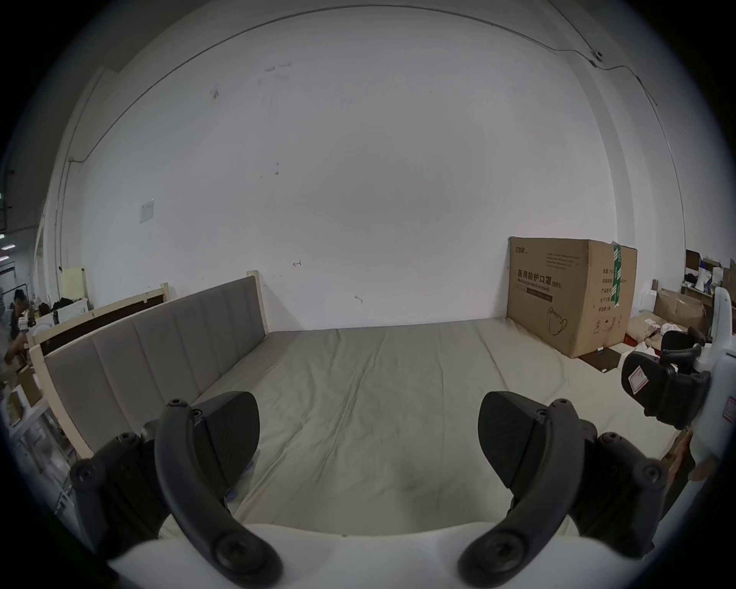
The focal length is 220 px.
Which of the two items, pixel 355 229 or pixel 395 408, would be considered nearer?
pixel 395 408

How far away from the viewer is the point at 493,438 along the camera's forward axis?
70mm

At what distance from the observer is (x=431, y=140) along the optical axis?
0.997 meters

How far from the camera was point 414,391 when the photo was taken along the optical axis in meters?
0.633

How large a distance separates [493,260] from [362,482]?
1245 millimetres

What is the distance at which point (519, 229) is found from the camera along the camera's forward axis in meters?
1.091

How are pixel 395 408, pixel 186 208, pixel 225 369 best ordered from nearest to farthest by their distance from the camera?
pixel 395 408 < pixel 225 369 < pixel 186 208

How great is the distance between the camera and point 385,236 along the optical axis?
1.128m

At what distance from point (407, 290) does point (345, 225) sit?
0.484 metres

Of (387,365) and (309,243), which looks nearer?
(387,365)

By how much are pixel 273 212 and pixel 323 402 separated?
1.022 m

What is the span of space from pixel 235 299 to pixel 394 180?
1011mm

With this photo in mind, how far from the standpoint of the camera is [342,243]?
1.140 metres

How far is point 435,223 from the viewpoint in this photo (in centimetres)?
110.7

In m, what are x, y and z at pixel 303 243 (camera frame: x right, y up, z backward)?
(-0.357, 0.287, -1.141)

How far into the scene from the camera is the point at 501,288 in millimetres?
1177

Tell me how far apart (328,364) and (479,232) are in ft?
3.455

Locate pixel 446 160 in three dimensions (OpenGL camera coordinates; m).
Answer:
(0.435, 0.756, -1.021)

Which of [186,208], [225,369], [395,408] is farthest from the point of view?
[186,208]

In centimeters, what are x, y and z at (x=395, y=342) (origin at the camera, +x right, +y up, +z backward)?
(12.7, -21.9, -99.7)

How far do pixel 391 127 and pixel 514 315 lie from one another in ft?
4.268

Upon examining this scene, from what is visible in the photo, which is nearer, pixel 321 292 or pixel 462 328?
pixel 462 328

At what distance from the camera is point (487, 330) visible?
101.7 centimetres
